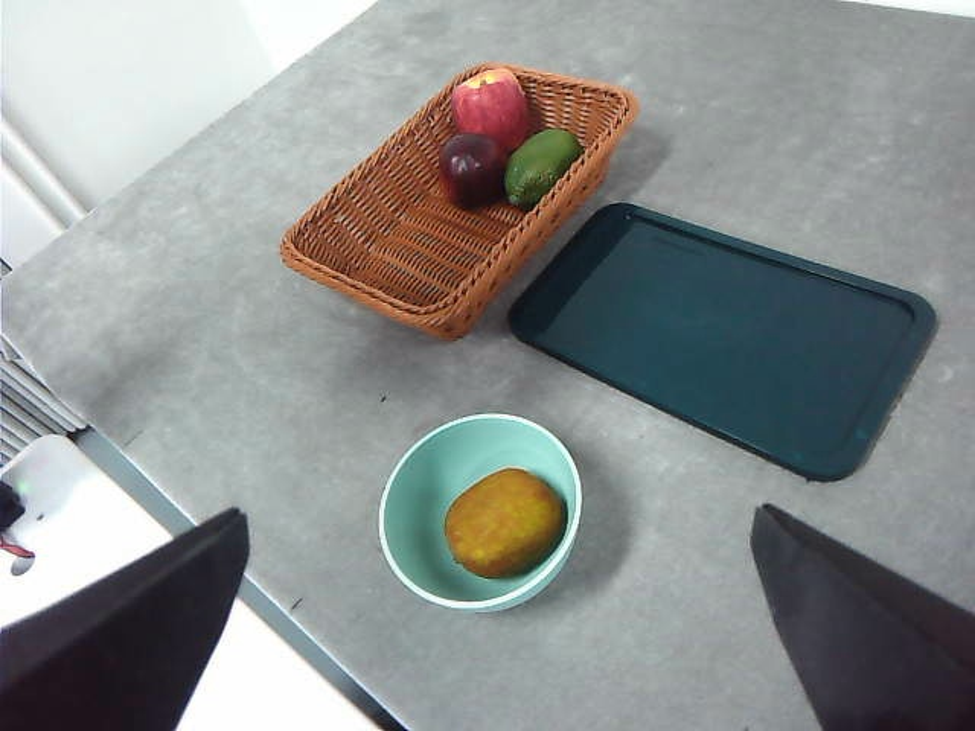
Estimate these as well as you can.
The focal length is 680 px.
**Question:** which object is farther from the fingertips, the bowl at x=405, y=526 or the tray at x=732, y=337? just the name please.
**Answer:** tray

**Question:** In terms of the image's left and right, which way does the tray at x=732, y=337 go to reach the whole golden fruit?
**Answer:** left

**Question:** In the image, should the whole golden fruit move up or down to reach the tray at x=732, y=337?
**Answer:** up

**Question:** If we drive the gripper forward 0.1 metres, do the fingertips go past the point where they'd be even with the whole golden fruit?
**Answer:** No.

